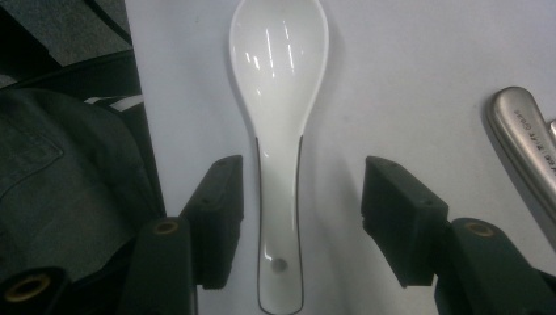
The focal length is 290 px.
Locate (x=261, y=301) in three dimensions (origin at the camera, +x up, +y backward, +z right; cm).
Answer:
(-5.5, -10.9, -0.6)

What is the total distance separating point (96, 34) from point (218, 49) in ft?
3.212

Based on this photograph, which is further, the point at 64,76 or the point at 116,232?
the point at 64,76

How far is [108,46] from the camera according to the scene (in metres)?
0.877

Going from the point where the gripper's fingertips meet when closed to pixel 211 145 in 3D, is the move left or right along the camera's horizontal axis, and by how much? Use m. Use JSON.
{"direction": "left", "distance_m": 0.039}

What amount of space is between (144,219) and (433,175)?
16.7 centimetres

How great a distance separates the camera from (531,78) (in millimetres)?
125

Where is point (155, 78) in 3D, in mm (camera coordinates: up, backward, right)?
(39, -140, -60)

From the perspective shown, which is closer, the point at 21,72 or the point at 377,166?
the point at 377,166

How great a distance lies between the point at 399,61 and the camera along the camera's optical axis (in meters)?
0.131

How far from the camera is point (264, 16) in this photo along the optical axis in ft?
0.394

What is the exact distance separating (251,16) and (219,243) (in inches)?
3.74

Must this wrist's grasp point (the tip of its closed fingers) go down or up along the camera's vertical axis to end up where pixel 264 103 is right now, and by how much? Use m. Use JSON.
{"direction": "up", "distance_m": 0.029}

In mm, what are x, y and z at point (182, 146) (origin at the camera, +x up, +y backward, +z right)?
(5, -131, -44)

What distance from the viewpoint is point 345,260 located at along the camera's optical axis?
115 millimetres

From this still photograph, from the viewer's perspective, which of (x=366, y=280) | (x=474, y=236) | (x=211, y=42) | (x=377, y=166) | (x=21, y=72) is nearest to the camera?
(x=474, y=236)

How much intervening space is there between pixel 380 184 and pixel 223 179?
4.6 cm

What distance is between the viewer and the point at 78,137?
0.185m

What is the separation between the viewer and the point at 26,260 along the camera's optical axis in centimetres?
13.8

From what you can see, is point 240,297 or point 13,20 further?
point 13,20

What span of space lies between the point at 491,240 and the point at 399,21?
0.368 feet

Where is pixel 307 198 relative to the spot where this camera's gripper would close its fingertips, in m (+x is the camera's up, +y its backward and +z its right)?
(-0.011, -0.009, 0.004)

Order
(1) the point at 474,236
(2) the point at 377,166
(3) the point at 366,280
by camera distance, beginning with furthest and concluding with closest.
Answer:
(3) the point at 366,280, (2) the point at 377,166, (1) the point at 474,236

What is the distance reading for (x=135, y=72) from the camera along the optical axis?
27.9cm

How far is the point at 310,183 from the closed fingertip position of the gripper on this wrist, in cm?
1.3

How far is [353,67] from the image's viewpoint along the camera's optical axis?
13.2 centimetres

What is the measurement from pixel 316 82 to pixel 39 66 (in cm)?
35.5
